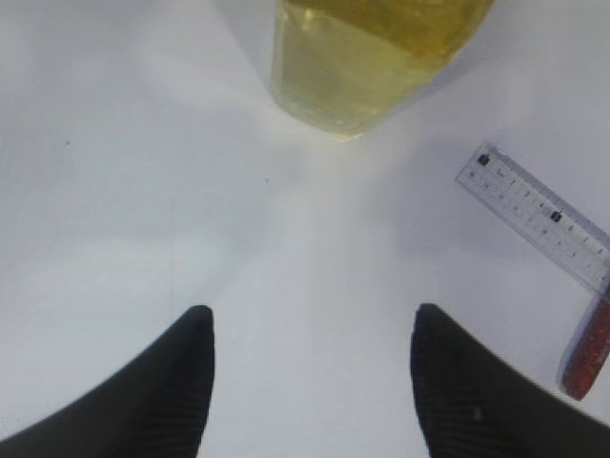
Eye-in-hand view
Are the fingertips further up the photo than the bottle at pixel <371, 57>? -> No.
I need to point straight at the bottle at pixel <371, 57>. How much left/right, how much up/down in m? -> Needs 0.02 m to the right and 0.07 m up to point at the bottle at pixel <371, 57>.
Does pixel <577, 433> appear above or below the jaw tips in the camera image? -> In the camera image, pixel <577, 433> is below the jaw tips.
